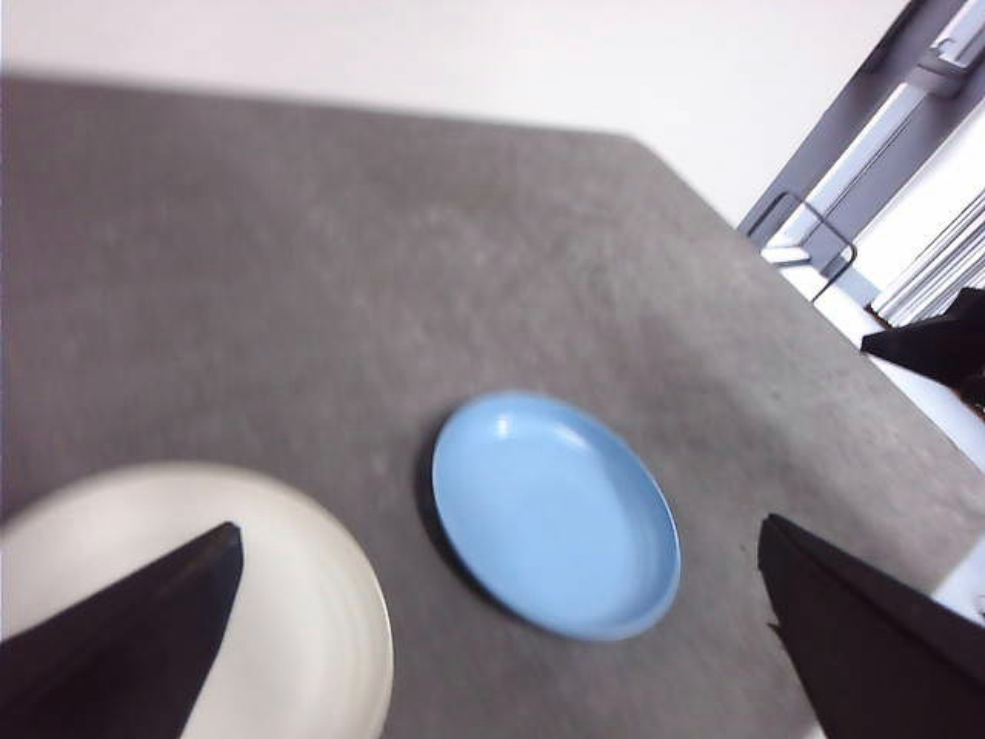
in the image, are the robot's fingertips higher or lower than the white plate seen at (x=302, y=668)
In the image, the robot's fingertips appear higher than the white plate seen at (x=302, y=668).

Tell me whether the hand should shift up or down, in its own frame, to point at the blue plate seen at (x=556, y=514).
In the gripper's own frame, pointing straight at the blue plate seen at (x=556, y=514) requires the gripper to move down.

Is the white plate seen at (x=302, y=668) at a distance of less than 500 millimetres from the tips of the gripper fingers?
yes

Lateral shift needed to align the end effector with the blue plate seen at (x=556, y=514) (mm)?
Probably 38 millimetres to the right.

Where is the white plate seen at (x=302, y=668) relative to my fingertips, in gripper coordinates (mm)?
Move the gripper 108 millimetres to the left, 208 millimetres down and 189 millimetres forward.

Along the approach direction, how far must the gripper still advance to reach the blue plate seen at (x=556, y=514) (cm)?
34.8 centimetres or so.

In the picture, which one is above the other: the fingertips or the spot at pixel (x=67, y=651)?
The fingertips appear above the spot at pixel (x=67, y=651) in the picture.

